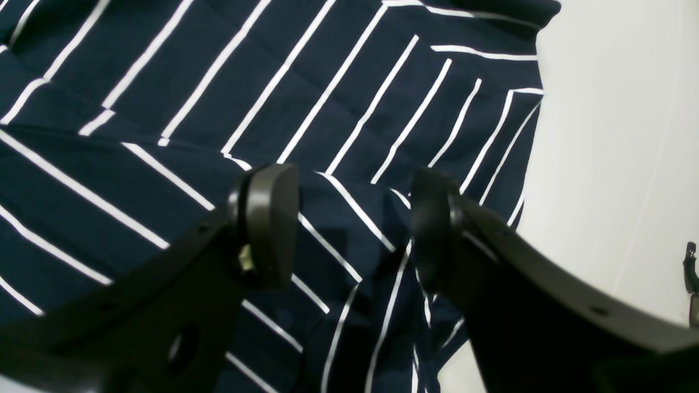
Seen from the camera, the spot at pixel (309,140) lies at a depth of 17.6 centimeters.
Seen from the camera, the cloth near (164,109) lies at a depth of 15.1 centimeters.
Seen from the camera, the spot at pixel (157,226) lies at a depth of 15.3 centimeters.
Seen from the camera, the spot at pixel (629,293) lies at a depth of 28.7 centimeters.
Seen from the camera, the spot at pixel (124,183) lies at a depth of 14.7 centimeters.
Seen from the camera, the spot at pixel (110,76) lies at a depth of 14.3 centimeters.
